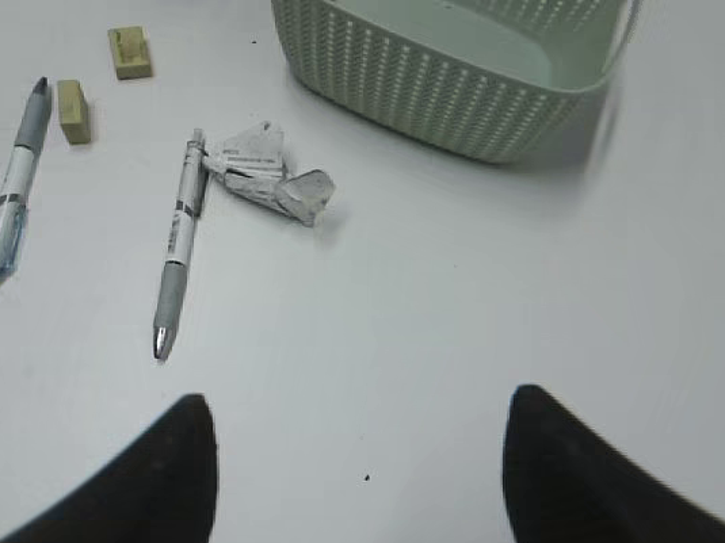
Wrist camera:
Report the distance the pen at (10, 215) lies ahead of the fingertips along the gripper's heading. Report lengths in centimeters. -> 25.7
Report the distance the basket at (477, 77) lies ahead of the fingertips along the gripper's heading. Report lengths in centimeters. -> 27.0
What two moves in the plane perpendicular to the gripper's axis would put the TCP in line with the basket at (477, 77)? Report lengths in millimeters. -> right 66; up 34
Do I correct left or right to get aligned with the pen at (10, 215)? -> left
